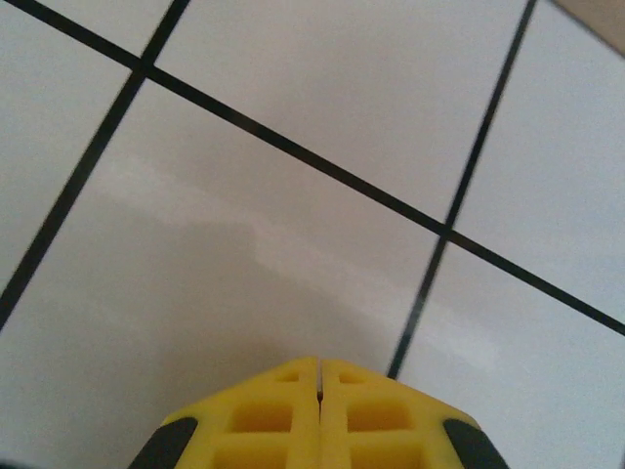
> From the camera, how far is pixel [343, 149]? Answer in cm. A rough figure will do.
11 centimetres
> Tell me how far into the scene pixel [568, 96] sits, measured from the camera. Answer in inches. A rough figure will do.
5 inches
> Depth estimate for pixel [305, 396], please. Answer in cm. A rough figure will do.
7 centimetres
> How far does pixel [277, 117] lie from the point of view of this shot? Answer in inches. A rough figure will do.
4 inches
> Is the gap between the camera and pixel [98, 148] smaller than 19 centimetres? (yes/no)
yes
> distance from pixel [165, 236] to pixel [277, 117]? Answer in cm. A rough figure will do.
5 centimetres
